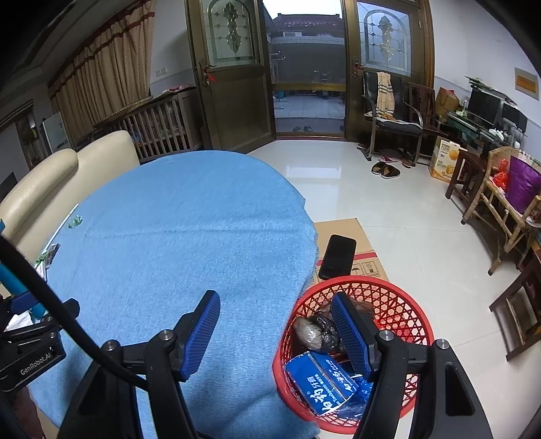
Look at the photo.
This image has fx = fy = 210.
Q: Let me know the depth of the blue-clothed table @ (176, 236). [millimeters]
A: I'd estimate 345 mm.
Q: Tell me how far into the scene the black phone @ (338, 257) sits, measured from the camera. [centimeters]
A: It's about 50.0 cm away.
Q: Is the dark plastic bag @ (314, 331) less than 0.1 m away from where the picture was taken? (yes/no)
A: No
